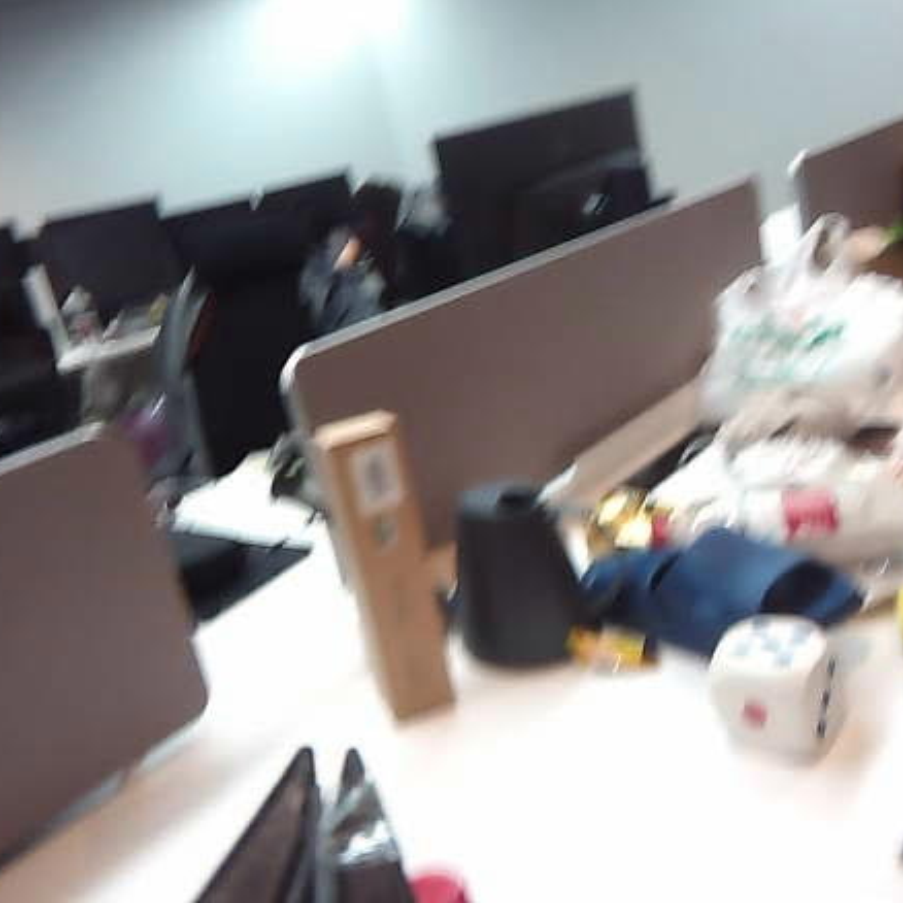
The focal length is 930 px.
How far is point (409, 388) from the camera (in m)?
1.13
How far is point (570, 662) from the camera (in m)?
0.94
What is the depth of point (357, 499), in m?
0.84
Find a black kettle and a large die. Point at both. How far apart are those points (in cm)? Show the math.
Black kettle: at (516, 574), depth: about 92.7 cm
Large die: at (774, 683), depth: about 72.3 cm
Gap across the image: about 18.2 cm
Depth gap = 92.7 - 72.3 = 20.4 cm
Distance = sqrt(gap across the image^2 + depth gap^2) = sqrt(18.2^2 + 20.4^2) = 27.3 cm
